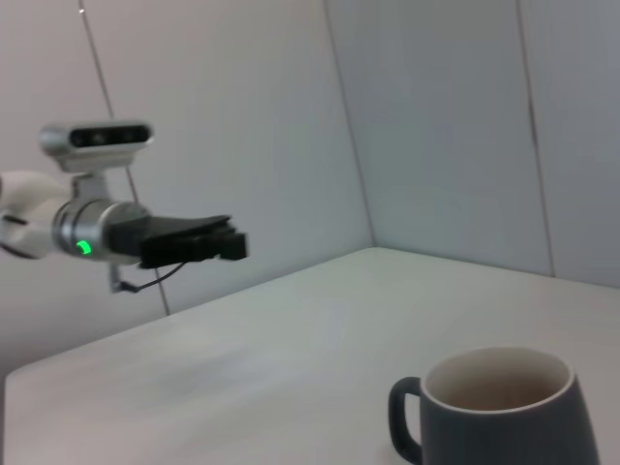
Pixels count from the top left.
camera range to the point at <13, 119>: 799 millimetres
the point at <24, 289> ↔ the point at <589, 231> distance: 719 millimetres
estimated depth of the point at <317, 33>: 971 millimetres
more distant of the point at <343, 353> / the point at <464, 26>: the point at <464, 26>
range to the point at <589, 231>: 634 millimetres
